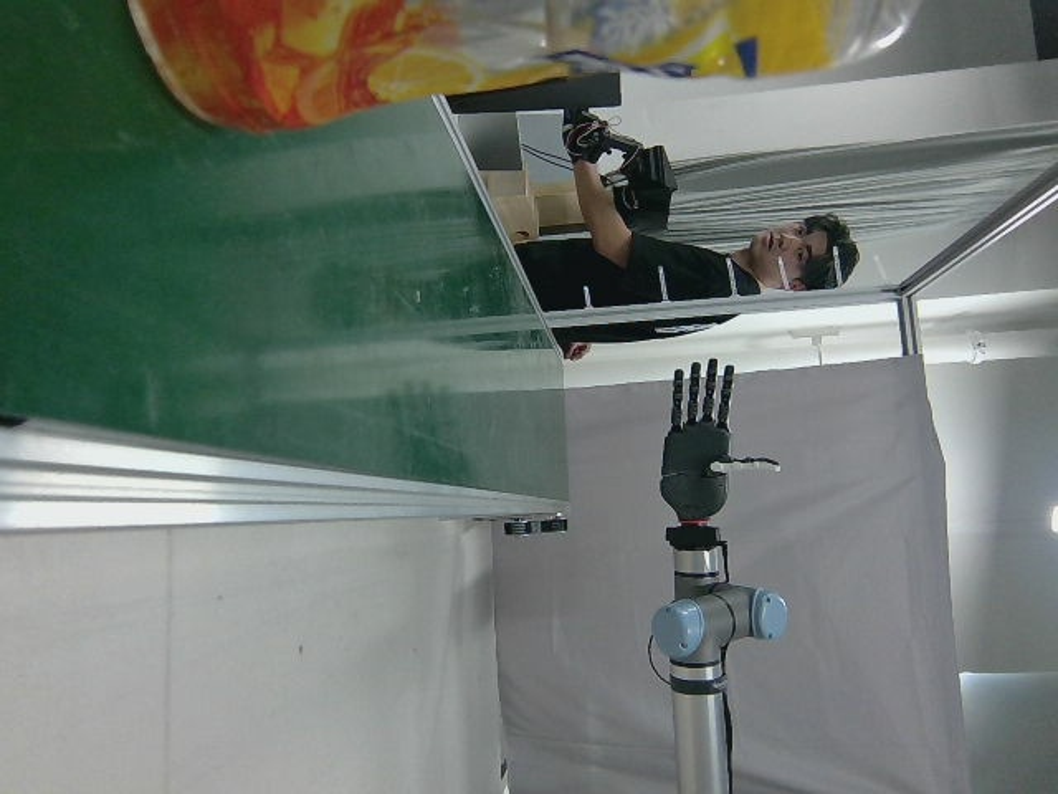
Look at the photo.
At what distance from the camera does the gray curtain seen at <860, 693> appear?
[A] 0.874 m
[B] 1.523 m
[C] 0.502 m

B

